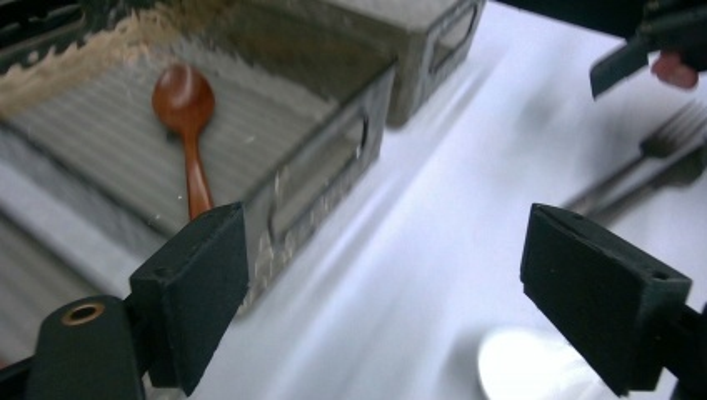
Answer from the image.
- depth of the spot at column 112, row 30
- 303 millimeters, roughly.
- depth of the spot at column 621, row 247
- 69 millimeters, roughly.
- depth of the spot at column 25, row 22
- 257 millimeters, roughly.
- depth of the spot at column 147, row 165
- 238 millimeters, roughly.
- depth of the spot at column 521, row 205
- 240 millimeters, roughly.
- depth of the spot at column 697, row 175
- 269 millimeters, roughly.
